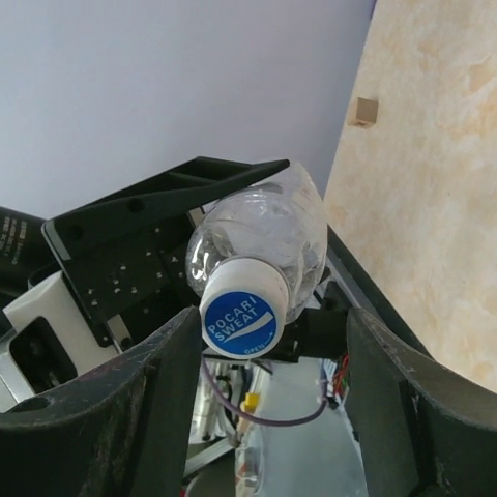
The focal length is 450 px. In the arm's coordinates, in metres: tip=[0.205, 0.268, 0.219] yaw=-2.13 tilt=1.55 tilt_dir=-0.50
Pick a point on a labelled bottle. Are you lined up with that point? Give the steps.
Labelled bottle: pixel (258, 242)
Spot straight below the gripper: (275, 313)
Gap right in the picture ≈ -0.014 m
Gap up in the picture ≈ 0.040 m
Picture right, in the arm's axes = (cos(yaw), sin(yaw)) = (cos(-2.13), sin(-2.13)) = (-0.531, -0.848)
Picture up, in the arm's axes = (-sin(yaw), cos(yaw)) = (0.848, -0.531)
Move = gap right × picture right + gap up × picture up = -0.014 × (-0.531, -0.848) + 0.040 × (0.848, -0.531) = (0.041, -0.009) m
Goal = tip + move = (0.205, 0.268) + (0.041, -0.009) = (0.246, 0.259) m
Length of the move = √(0.041² + (-0.009)²) = 0.042 m
Lined up (within 0.02 m)? 0.042 ≥ 0.02, so no
